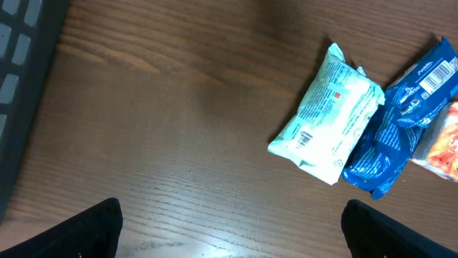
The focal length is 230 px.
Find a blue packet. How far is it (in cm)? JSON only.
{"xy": [420, 92], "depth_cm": 24.4}
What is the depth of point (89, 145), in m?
0.256
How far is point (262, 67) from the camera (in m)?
0.265
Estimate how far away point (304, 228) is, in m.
0.266
